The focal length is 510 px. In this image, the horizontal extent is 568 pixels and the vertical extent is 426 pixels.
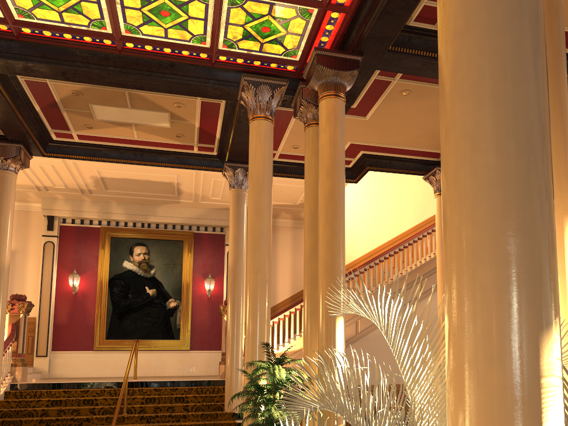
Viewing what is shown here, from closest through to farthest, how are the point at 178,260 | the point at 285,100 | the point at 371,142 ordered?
the point at 285,100, the point at 371,142, the point at 178,260

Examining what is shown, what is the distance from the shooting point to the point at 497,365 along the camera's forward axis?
137 centimetres

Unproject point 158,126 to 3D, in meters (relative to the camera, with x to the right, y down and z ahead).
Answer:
(-2.31, -1.53, 9.93)

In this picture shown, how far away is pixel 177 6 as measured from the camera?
680 cm

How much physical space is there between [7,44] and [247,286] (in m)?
4.48

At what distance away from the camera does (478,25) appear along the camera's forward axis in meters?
1.69

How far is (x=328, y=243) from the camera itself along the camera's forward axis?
21.2 feet

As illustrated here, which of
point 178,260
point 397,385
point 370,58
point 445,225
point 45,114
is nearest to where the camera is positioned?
point 445,225

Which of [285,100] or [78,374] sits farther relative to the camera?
[78,374]

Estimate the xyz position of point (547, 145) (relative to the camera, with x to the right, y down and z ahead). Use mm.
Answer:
(817, -212, 1589)

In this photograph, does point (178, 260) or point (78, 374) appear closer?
point (78, 374)

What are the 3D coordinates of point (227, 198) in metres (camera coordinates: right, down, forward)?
(-1.51, -0.37, 14.17)

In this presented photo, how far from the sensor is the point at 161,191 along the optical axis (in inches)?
541

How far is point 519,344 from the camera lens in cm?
137

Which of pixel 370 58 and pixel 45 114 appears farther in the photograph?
pixel 45 114

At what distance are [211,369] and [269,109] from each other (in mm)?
8928

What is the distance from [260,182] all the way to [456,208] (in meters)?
5.85

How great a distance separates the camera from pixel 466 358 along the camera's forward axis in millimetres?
1437

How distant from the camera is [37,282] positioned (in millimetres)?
14273

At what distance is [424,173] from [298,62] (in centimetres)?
459

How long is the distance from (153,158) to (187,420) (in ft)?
17.4

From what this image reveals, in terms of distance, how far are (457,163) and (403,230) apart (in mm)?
15580

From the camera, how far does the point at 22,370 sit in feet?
33.0
